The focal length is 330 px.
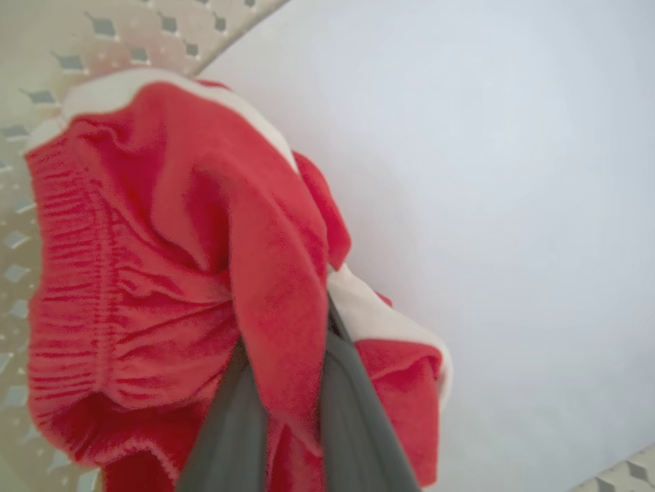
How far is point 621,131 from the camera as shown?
0.133 meters

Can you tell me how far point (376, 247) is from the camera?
0.442ft

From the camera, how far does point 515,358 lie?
14.1 centimetres

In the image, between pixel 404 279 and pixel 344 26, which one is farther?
pixel 404 279

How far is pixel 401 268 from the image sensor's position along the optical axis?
0.136m

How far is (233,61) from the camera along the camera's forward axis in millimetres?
119

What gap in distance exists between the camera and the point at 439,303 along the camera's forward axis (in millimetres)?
137

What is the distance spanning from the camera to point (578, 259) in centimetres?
13.2

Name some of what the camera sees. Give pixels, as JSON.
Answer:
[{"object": "clothing", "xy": [157, 238]}]

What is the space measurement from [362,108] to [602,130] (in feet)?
0.292

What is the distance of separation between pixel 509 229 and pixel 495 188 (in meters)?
0.016

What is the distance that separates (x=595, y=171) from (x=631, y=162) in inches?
0.58

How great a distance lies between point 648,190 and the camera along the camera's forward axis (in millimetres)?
136

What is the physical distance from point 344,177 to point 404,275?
45mm

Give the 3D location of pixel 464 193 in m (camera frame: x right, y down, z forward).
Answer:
(0.050, -0.019, 0.130)

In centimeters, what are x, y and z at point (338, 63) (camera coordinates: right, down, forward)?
(0.4, -6.4, 11.9)
